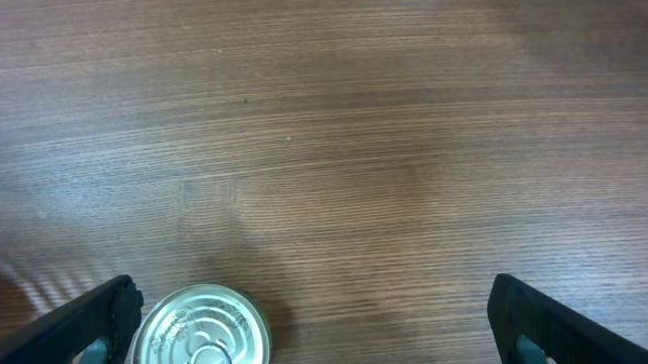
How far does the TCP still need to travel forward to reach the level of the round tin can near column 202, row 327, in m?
0.068 m

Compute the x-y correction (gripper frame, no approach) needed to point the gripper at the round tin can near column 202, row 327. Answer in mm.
63 mm to the left, 96 mm down

